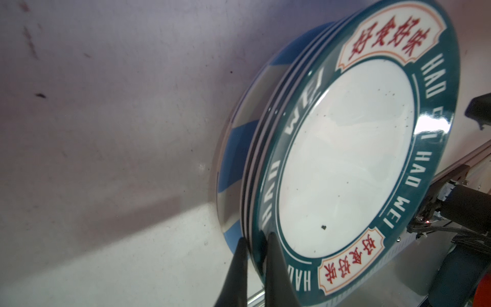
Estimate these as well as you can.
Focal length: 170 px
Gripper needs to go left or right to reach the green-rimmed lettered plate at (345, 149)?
Confirmed: right.
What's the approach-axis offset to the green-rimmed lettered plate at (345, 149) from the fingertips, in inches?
Approximately 2.0 in.
